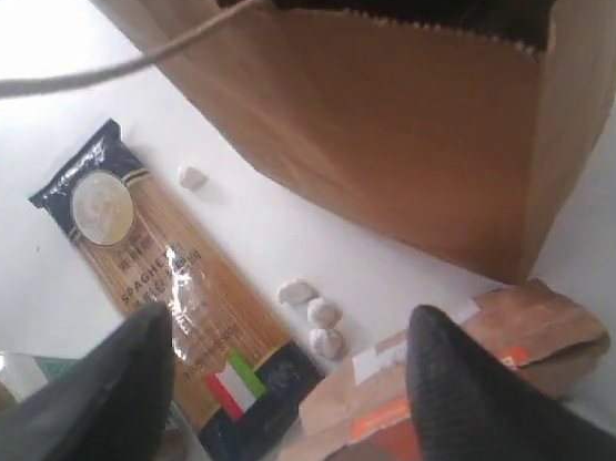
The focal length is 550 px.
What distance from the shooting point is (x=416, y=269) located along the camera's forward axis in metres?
0.378

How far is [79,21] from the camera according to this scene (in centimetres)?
55.1

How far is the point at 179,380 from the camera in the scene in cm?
38.1

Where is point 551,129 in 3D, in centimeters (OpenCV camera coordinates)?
(7.2, -3.0, 16.5)

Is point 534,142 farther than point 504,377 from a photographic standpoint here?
Yes

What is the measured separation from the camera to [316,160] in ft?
0.810

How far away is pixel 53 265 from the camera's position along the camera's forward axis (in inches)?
18.56

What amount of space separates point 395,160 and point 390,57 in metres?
0.071

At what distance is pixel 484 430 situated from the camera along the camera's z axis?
8.2 centimetres

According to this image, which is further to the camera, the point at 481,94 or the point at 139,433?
the point at 481,94

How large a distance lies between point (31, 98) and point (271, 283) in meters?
0.336

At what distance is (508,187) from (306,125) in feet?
0.249

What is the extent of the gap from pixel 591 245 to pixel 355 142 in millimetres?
224

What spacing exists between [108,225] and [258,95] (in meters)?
0.271

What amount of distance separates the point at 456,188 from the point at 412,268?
173 millimetres

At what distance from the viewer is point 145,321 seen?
0.105 m

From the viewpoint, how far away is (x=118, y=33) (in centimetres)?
52.9

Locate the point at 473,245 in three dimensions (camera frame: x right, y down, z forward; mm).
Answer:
(85, 7, 287)

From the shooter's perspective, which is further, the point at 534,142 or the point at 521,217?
the point at 521,217

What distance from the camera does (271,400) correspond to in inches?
14.14

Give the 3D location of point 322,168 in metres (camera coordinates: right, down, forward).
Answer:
(0.007, -0.029, 0.256)

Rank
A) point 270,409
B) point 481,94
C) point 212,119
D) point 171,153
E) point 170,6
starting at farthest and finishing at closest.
point 171,153 > point 270,409 > point 212,119 > point 170,6 > point 481,94

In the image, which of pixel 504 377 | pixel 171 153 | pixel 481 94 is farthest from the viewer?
pixel 171 153
